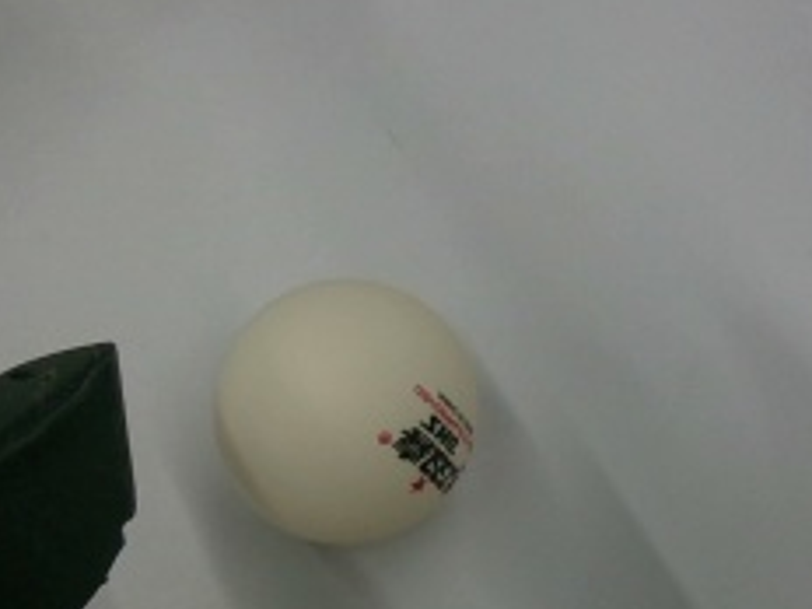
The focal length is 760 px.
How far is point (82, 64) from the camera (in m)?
0.17
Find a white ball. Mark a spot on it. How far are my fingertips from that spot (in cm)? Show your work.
Where the fingertips would meet: at (493, 369), depth: about 11.2 cm
White ball: at (348, 411), depth: about 9.9 cm
Ahead = object depth - fingertip depth = 9.9 - 11.2 = -1.3 cm
Right of the fingertips: about -2.0 cm
Down from the fingertips: about 0.5 cm
Distance = sqrt(ahead^2 + right^2 + down^2) = sqrt((-1.3)^2 + (-2.0)^2 + 0.5^2) = 2.4 cm
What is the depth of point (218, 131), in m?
0.16
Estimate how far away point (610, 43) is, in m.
0.18
